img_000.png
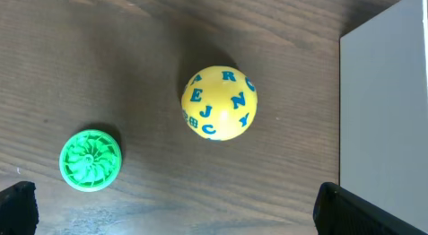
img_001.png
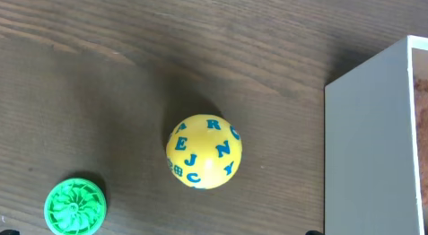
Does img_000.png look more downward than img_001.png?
yes
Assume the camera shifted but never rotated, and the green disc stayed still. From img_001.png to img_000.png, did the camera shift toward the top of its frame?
no
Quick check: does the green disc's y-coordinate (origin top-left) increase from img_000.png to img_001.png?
yes
